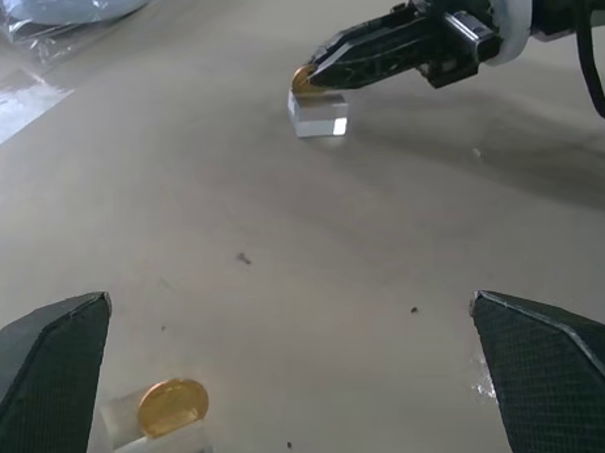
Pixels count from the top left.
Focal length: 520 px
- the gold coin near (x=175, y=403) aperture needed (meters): 0.023
